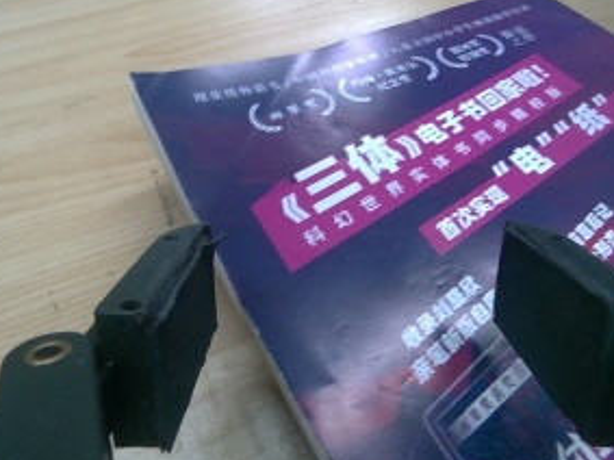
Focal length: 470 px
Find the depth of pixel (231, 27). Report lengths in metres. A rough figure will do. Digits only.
0.24

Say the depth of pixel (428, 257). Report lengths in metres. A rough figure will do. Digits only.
0.12

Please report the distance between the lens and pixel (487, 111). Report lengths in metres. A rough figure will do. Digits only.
0.16

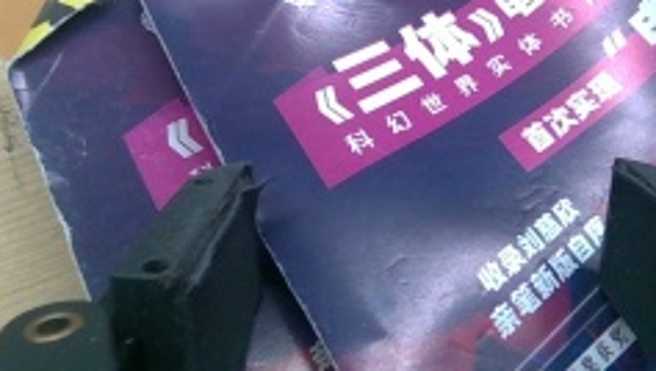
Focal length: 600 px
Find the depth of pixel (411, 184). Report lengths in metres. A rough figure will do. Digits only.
0.10

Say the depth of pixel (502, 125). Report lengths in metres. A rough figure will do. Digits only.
0.11

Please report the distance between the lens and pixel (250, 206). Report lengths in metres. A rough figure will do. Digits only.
0.09

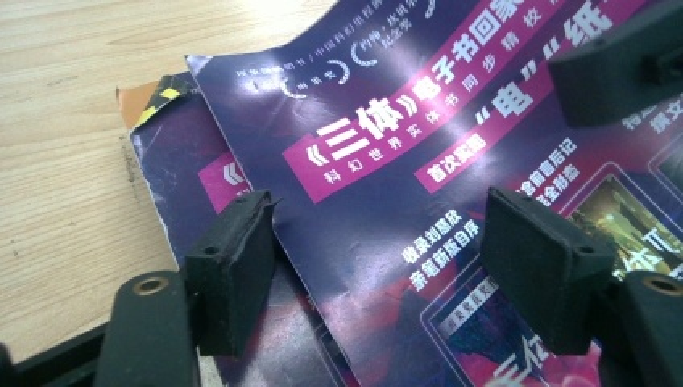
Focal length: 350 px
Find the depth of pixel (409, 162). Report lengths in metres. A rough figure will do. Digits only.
0.11

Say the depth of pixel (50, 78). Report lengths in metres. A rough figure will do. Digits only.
0.18

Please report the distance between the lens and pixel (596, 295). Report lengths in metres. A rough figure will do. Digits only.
0.06

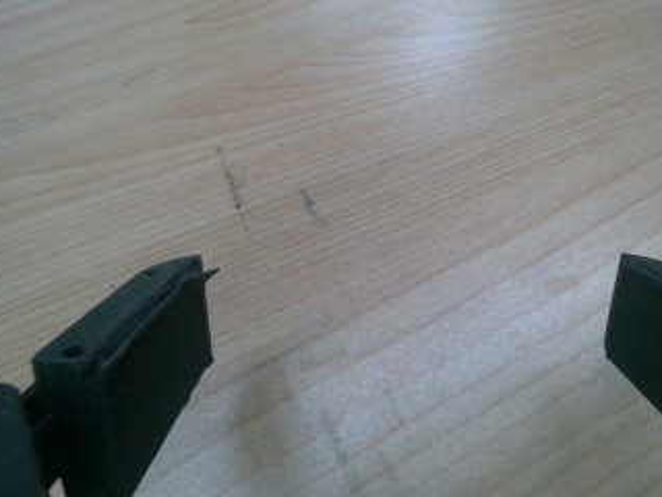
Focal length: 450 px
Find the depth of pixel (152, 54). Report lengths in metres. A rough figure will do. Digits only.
0.19

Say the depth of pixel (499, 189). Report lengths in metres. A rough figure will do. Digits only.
0.14

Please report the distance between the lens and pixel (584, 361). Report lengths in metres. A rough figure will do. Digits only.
0.11

